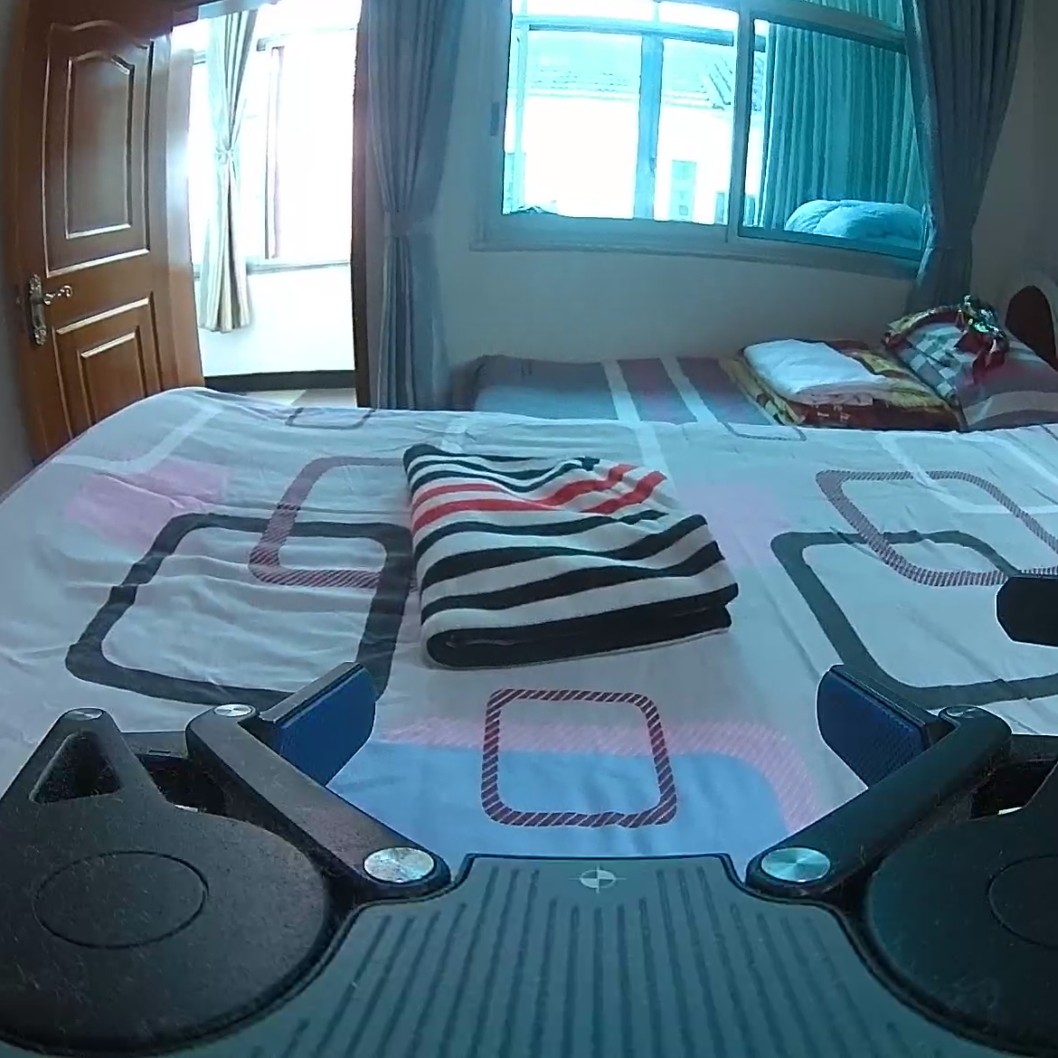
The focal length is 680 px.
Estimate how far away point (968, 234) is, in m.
2.119
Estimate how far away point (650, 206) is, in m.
2.204
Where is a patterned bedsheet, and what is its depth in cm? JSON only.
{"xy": [779, 751], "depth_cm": 39.2}
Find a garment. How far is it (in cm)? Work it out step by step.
Position in the image: (567, 557)
Edge pixels: (413, 560), (714, 535)
Span in the image = √((714 - 413)² + (560 - 535)²) = 302 px
Real span ≈ 22.9 cm
Depth = focal length · real span / span in the image = 680 · 22.9 / 302 = 51.6 cm
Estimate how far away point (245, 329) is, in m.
3.341
